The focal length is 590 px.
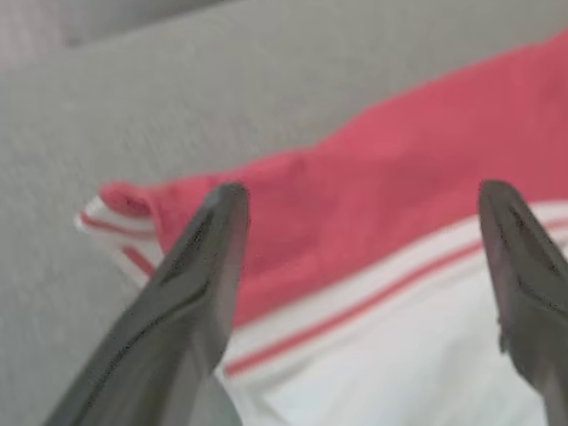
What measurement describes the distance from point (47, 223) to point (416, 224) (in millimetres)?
137

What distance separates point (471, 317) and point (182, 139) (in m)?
0.145

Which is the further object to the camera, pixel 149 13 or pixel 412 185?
pixel 149 13

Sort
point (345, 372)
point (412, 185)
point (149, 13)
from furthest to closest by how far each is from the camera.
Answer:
1. point (149, 13)
2. point (412, 185)
3. point (345, 372)

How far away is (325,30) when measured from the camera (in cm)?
30.6

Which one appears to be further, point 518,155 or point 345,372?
point 518,155

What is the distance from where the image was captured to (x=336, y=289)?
0.586ft

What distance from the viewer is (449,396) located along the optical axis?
6.18 inches

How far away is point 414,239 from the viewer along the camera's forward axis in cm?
18.3

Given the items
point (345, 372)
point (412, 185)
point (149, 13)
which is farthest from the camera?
point (149, 13)

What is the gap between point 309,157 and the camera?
195mm

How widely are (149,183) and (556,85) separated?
0.534 ft

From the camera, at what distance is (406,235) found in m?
0.184

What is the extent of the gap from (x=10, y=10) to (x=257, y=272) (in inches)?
40.59

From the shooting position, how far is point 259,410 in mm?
168

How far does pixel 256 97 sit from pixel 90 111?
0.076 metres

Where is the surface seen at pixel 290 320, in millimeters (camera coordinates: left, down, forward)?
(-2, 30, 175)

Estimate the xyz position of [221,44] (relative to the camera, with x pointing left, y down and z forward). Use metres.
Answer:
(0.032, -0.088, 0.307)

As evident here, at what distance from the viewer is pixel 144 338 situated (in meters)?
0.079

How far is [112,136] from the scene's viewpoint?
264 millimetres

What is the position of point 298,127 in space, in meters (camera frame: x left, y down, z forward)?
(-0.006, -0.037, 0.252)

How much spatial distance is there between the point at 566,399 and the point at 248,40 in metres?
0.269
